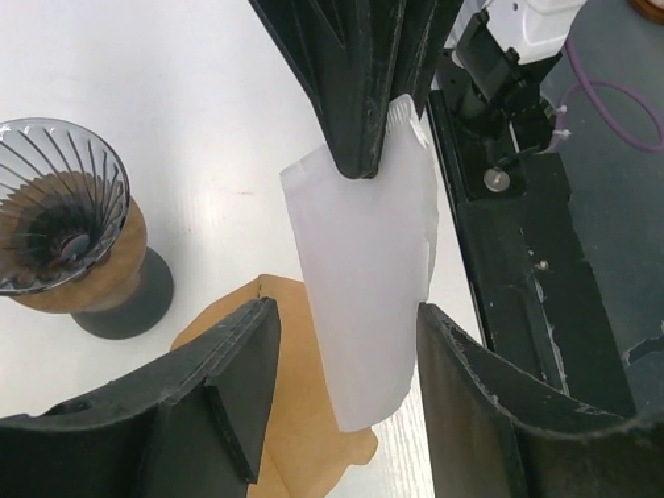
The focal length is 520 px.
Report the depth value at point <580, 115>. Give it in centimetres. 60.9cm
Report the depth value at point <582, 148>. Give it in centimetres. 59.4cm
Report the depth value at point <544, 190>. Give it in centimetres. 56.5cm
Report the depth value at point <71, 58>. Give it in centimetres. 56.5cm
Report the depth value at point <1, 293>. Give it in centimetres. 27.9cm
